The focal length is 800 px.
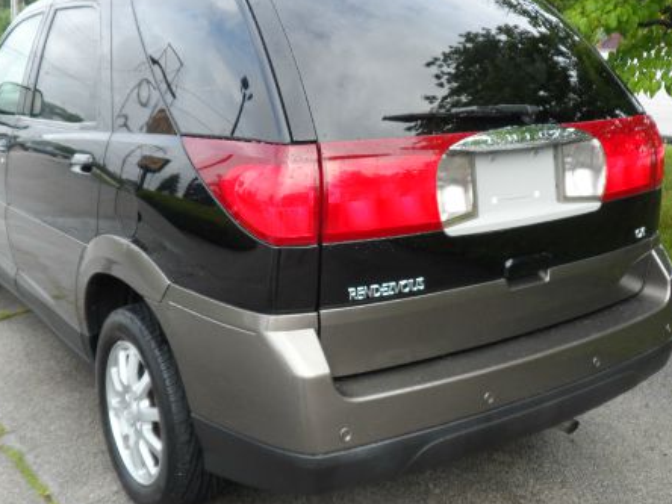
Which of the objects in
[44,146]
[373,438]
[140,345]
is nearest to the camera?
[373,438]

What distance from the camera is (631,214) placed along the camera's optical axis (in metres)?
2.67

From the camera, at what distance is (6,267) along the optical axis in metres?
3.95

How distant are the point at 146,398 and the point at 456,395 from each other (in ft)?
3.52

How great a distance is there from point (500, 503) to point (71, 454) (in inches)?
64.3

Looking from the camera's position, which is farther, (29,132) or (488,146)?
(29,132)

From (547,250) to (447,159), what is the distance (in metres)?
0.48

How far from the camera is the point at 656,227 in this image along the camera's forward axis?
2.83 m

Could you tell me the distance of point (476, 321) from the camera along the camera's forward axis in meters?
2.29

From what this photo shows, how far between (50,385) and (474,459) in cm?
199

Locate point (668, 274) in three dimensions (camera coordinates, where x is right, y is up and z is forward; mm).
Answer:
(1160, -79, 2837)

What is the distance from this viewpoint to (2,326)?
4.51 meters

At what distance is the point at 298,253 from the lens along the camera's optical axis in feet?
6.61

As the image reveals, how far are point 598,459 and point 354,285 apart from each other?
1587 millimetres

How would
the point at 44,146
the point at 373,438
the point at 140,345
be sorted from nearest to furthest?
the point at 373,438 → the point at 140,345 → the point at 44,146

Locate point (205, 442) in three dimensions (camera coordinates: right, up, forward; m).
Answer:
(-0.38, -0.56, 2.33)

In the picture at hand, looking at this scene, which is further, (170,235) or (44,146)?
(44,146)

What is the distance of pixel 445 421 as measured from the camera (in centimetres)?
220

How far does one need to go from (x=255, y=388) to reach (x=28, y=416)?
178cm

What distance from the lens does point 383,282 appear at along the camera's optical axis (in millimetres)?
2104

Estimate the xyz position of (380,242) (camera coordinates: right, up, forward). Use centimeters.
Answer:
(12, 2, 209)

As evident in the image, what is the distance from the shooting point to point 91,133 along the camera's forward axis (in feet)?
9.25
